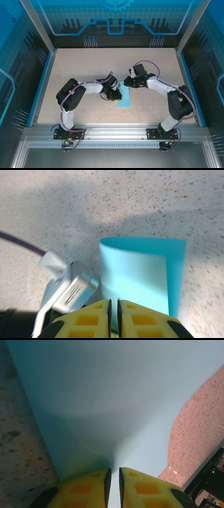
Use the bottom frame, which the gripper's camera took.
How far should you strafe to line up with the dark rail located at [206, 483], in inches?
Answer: 8.6 inches to the right.
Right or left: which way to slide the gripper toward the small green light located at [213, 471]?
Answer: Right.
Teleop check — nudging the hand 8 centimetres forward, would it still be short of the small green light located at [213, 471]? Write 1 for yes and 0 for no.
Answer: 1
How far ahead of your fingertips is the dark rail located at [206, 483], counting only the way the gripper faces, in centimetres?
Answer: Roughly 15.5 centimetres.
